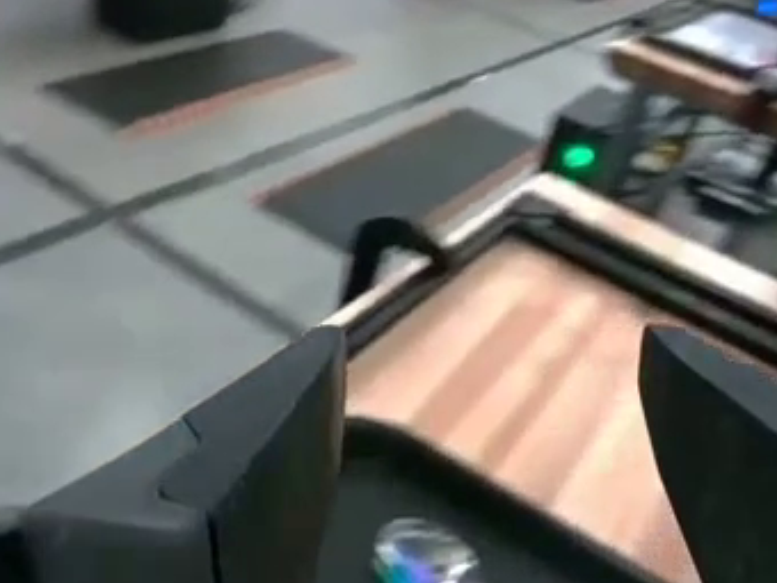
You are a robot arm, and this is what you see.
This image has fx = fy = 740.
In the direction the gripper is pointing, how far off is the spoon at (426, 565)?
233 millimetres
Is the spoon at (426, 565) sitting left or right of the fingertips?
Left
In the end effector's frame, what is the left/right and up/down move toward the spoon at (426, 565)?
16 millimetres to the left, then 266 millimetres down
